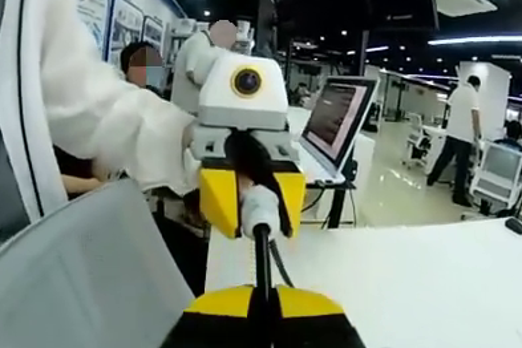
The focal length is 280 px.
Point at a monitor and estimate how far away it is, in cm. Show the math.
Location: (346, 97)
Edges: (320, 156), (354, 78)
Span in pixels = sqrt((354 - 320)^2 + (156 - 78)^2) = 85 px
Actual span: about 22.7 cm
Distance from the camera = focal length * actual span / span in pixels = 280 * 22.7 / 85 = 74.8 cm
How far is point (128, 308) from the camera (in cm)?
24.9
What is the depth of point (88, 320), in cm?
18.9
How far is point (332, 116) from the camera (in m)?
0.741
